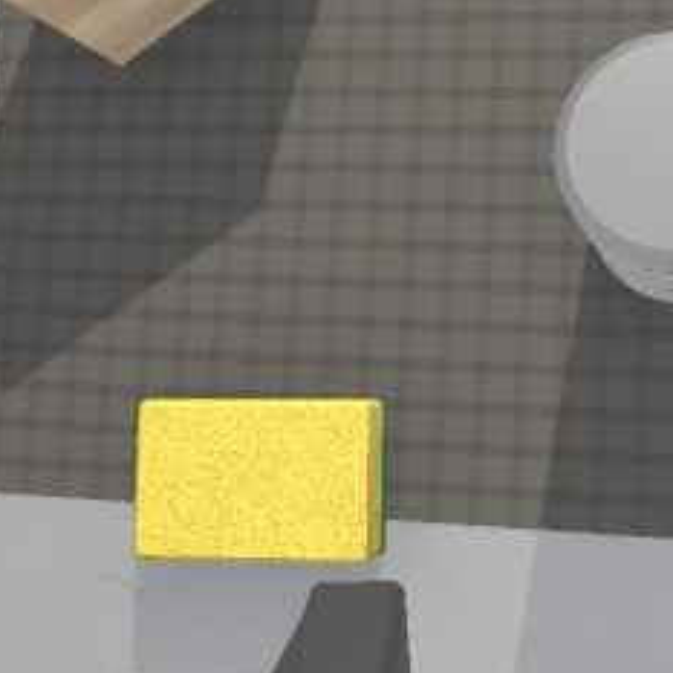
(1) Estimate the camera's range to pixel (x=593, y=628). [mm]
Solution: About 407 mm from the camera.
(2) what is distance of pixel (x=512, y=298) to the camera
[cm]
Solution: Roughly 42.3 cm from the viewpoint.
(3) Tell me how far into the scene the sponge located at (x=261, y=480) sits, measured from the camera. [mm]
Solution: Looks like 421 mm.
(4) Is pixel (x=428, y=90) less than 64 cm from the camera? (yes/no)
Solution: yes
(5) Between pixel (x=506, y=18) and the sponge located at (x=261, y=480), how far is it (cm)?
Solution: Around 20.1 cm, point to point.
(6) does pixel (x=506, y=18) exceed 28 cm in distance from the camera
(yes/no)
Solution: yes
